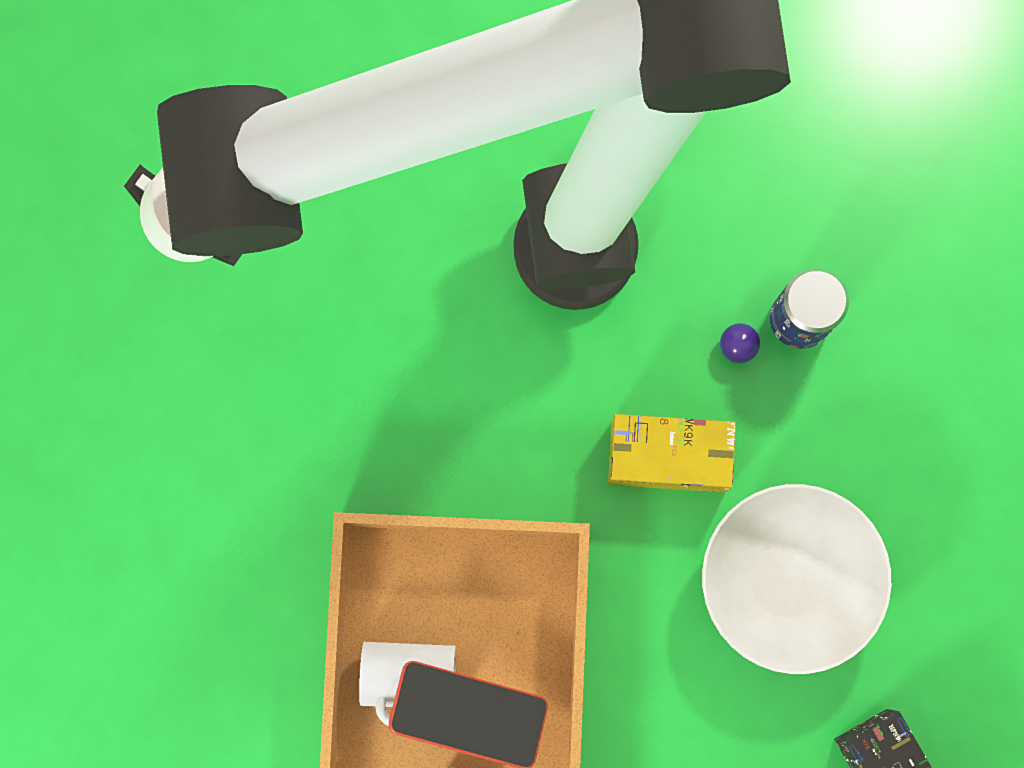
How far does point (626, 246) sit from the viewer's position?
78.47 inches

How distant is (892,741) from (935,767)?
0.098 meters

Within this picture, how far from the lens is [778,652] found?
2062mm

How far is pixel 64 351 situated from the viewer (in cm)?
213.2

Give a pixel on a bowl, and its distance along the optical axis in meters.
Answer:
(796, 579), 2.095 meters

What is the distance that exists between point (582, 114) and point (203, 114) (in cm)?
73.8

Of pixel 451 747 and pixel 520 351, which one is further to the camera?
pixel 520 351

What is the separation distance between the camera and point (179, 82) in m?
2.168

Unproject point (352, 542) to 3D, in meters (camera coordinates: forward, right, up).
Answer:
(2.102, -0.168, -0.166)

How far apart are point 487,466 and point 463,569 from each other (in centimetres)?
11.1

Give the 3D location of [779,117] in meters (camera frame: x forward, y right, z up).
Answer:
(2.161, 0.289, 0.288)

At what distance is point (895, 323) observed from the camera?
6.997 ft

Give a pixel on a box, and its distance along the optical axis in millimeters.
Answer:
(672, 453), 2045 millimeters

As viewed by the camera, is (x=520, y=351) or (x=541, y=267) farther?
(x=520, y=351)

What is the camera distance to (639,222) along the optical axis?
214.7 cm

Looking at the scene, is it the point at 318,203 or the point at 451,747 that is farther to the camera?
the point at 318,203

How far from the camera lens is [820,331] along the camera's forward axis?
6.600 ft

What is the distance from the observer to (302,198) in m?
1.507

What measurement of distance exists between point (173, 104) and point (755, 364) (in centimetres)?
82.7
